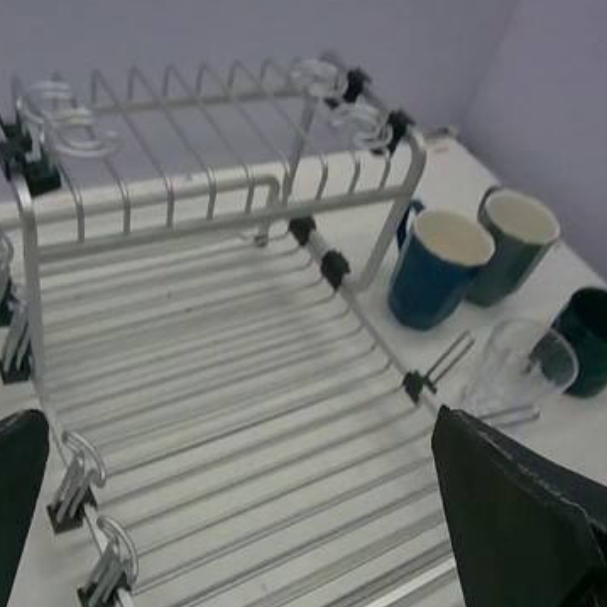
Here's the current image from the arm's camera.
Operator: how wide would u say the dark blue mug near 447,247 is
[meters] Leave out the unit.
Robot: 0.077
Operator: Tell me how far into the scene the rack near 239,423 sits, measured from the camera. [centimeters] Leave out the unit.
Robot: 59.3
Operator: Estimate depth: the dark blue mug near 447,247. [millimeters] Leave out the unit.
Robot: 646
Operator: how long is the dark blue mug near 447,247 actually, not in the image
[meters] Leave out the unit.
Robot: 0.125
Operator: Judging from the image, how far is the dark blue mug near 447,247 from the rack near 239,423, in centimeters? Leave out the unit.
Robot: 26.6
